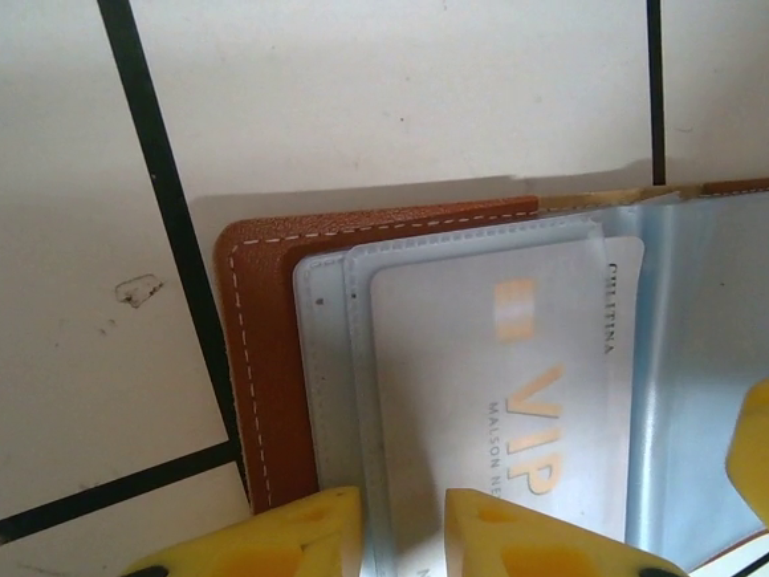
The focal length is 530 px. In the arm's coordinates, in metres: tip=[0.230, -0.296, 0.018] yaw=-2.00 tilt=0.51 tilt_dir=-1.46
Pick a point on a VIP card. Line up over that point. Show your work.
VIP card: at (503, 385)
Where the gripper would land: (395, 505)
Offset right in the image ~ 0.021 m
Offset up in the image ~ 0.021 m
Image right, in the arm's axes = (cos(yaw), sin(yaw)) = (cos(-2.00), sin(-2.00)) = (-0.416, -0.909)
Image up, in the arm's axes = (-sin(yaw), cos(yaw)) = (0.909, -0.416)
Move = offset right * image right + offset up * image up = 0.021 * (-0.416, -0.909) + 0.021 * (0.909, -0.416) = (0.010, -0.028) m
Target = tip + move = (0.230, -0.296) + (0.010, -0.028) = (0.240, -0.324) m
Distance to move = sqrt(0.010**2 + (-0.028)**2) = 0.030 m
Lined up to begin with (within 0.02 m)? 0.030 >= 0.02, so no
